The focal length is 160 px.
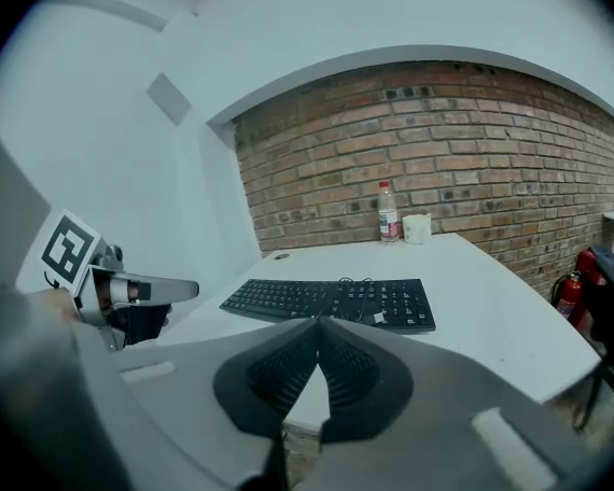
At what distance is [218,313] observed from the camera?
0.369 m

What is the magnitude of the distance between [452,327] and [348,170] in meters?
0.569

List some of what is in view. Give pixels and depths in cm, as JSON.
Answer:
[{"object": "keyboard", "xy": [336, 298], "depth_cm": 29.5}]

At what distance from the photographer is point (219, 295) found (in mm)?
461

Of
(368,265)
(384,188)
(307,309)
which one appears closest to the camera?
(307,309)

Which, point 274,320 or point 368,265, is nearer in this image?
point 274,320

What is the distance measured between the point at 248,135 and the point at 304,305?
76.4 cm

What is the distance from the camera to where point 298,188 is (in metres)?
0.655

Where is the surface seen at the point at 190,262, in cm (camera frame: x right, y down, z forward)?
(-44.2, 6.5, 55.1)

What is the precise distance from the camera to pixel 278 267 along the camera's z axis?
57.7 cm

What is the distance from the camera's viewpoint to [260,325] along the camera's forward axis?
301 millimetres

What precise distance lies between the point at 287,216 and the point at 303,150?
291mm

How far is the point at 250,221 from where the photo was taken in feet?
2.576

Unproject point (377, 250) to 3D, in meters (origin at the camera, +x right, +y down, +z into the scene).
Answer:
(0.239, 0.017, 0.521)

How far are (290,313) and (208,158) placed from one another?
68.5 cm

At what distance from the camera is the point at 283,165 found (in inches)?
25.33

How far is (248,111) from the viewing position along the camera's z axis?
607 mm

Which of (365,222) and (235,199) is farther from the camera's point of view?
(235,199)
